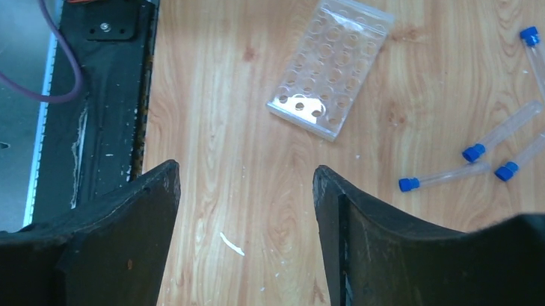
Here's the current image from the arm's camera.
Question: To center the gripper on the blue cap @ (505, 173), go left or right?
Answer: Right

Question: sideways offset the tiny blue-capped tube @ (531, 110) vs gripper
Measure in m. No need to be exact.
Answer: Right by 0.27 m

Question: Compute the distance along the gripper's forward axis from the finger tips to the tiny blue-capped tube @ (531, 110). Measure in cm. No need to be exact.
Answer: 13 cm

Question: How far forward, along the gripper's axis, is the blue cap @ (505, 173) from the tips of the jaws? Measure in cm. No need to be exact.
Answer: 8 cm

